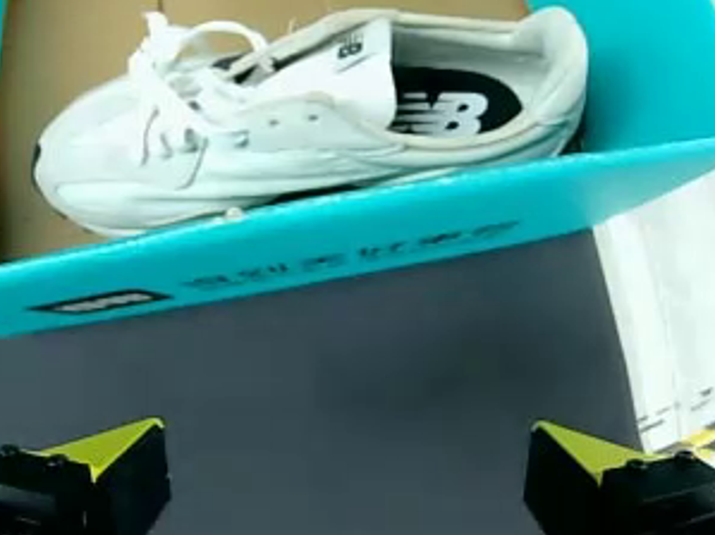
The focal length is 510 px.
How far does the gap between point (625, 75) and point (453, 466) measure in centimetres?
23.8

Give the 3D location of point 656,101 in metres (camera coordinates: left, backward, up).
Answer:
(-0.147, -0.207, 0.080)

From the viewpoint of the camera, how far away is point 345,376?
28.1cm

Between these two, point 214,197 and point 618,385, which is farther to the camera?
point 618,385

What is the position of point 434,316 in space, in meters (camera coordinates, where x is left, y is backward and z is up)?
(-0.044, -0.287, -0.028)

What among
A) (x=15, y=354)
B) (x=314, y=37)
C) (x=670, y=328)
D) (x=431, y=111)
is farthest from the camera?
(x=670, y=328)

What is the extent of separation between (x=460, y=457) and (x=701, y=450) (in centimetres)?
118.2

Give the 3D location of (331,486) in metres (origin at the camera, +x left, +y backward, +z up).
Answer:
(0.015, -0.273, -0.126)

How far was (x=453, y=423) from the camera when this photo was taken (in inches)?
11.00

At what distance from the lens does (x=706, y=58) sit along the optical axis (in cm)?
16.3

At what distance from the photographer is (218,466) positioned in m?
0.27

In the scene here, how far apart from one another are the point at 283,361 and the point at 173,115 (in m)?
0.15

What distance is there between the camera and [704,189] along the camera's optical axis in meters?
1.12

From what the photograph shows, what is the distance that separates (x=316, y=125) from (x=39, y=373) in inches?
9.64

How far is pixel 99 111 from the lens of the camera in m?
0.23

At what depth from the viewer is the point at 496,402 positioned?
0.28 metres

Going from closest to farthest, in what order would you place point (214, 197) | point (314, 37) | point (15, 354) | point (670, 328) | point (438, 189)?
point (438, 189) < point (314, 37) < point (214, 197) < point (15, 354) < point (670, 328)

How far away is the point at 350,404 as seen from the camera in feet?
0.92

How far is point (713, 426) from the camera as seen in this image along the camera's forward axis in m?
1.04

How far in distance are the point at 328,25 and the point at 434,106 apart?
79 millimetres

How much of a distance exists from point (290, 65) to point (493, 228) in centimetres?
11.3

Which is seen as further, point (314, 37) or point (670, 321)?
point (670, 321)

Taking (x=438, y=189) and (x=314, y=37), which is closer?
(x=438, y=189)
